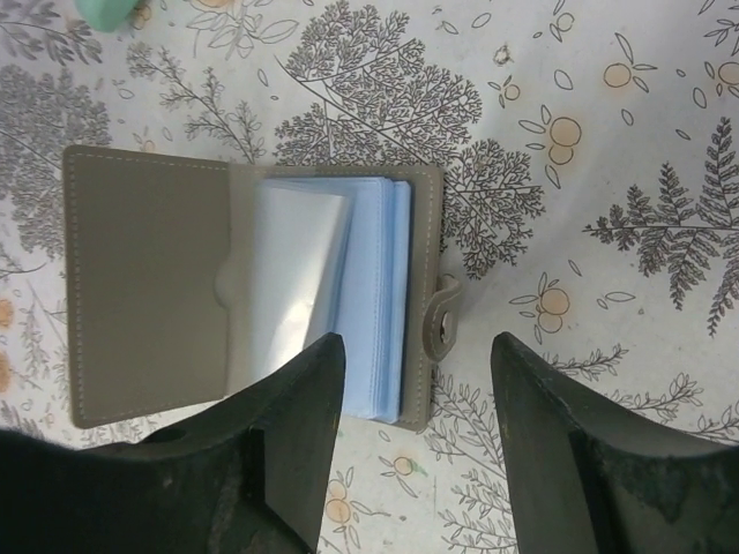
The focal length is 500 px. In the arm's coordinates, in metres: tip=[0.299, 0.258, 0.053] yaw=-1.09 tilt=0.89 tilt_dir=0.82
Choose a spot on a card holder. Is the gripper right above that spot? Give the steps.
Card holder: pixel (161, 329)
Where the gripper would land: (463, 324)
Error right in the image ≈ -0.115 m
Error up in the image ≈ -0.003 m
Image right, in the arm's axes = (cos(yaw), sin(yaw)) = (cos(-1.09), sin(-1.09)) = (0.462, -0.887)
Image up, in the arm's axes = (-sin(yaw), cos(yaw)) = (0.887, 0.462)
Move = error right × image right + error up × image up = -0.115 × (0.462, -0.887) + (-0.003) × (0.887, 0.462) = (-0.056, 0.101) m
Goal = tip + move = (0.299, 0.258) + (-0.056, 0.101) = (0.243, 0.359) m
Length of the move = √((-0.056)² + 0.101²) = 0.115 m
Lined up (within 0.02 m)? 0.115 ≥ 0.02, so no
